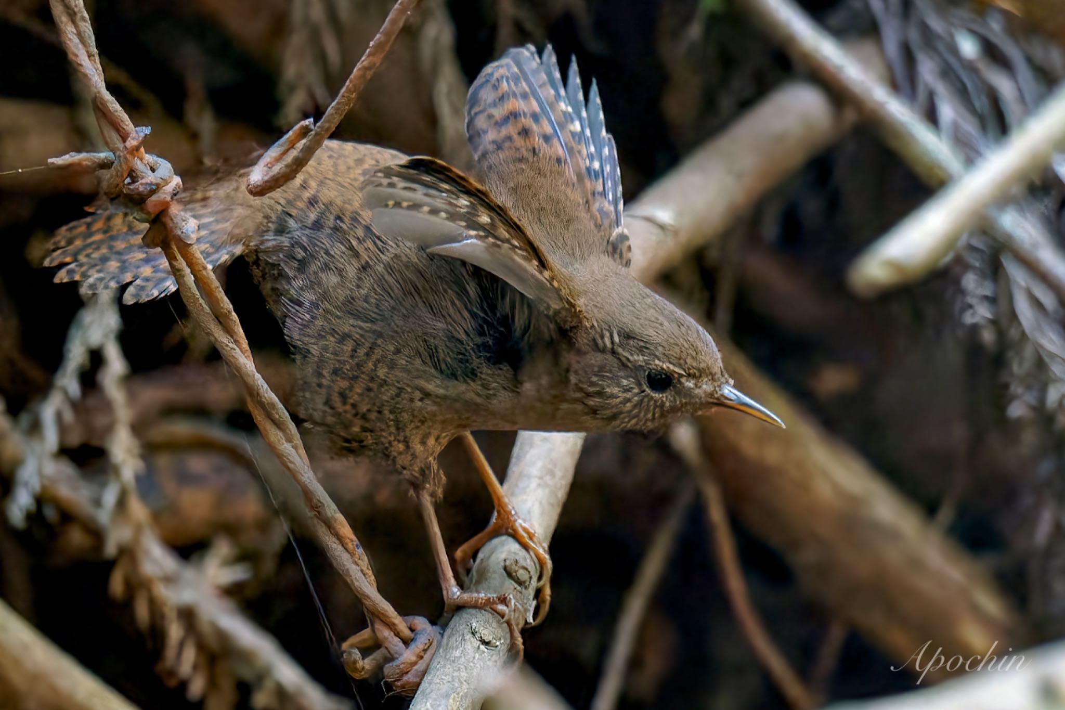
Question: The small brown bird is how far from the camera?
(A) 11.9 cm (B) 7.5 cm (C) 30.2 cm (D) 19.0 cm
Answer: (D) 19.0 cm

